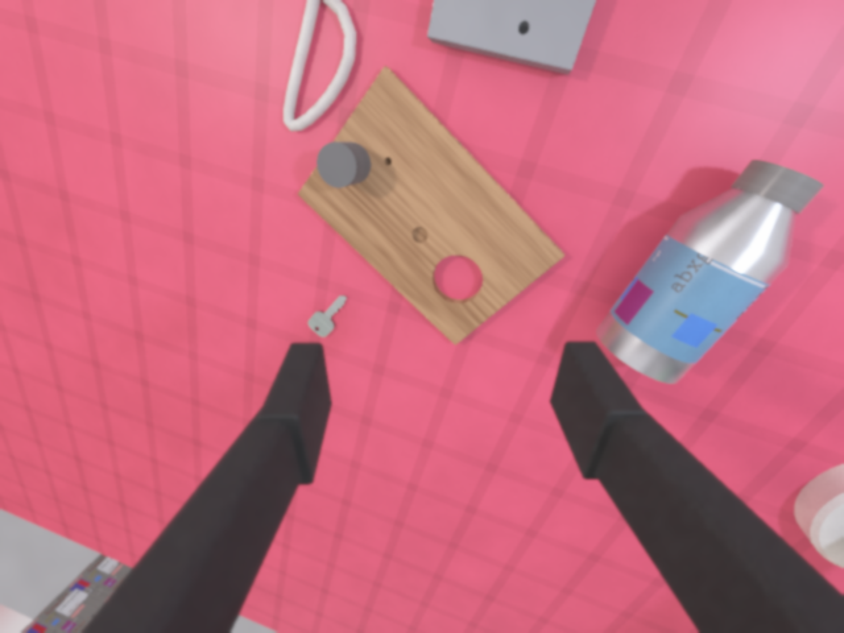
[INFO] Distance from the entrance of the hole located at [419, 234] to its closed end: 0.4 cm
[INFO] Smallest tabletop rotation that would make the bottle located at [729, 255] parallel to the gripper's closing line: 68 degrees
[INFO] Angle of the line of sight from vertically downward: 28 degrees
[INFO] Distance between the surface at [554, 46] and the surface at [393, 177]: 10.5 cm
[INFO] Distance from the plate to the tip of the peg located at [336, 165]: 2.4 cm
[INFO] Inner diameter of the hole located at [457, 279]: 3.4 cm
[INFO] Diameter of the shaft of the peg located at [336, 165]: 2.4 cm
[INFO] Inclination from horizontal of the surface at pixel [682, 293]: 31 degrees
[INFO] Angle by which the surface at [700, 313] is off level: 3 degrees
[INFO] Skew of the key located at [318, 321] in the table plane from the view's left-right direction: 48 degrees
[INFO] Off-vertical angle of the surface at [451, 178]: 90 degrees
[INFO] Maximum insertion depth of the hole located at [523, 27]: 0.9 cm
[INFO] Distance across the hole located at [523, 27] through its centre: 0.6 cm
